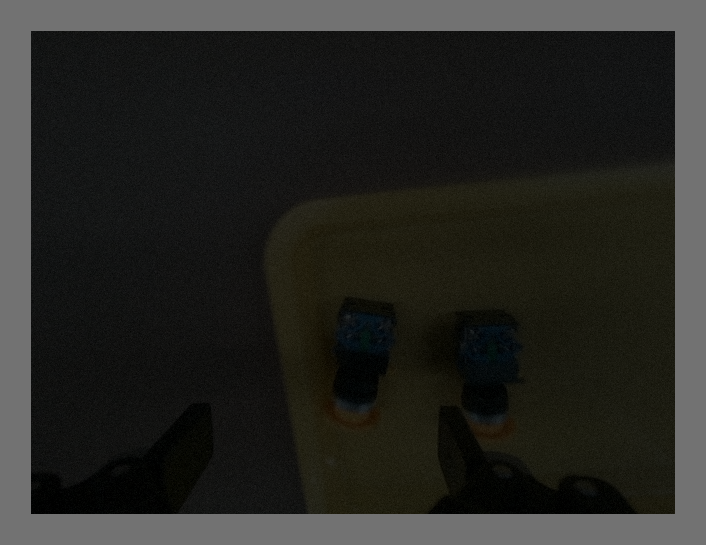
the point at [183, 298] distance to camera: 0.257 meters
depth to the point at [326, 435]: 0.257 meters
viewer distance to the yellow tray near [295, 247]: 0.219 meters
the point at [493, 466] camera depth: 0.107 meters
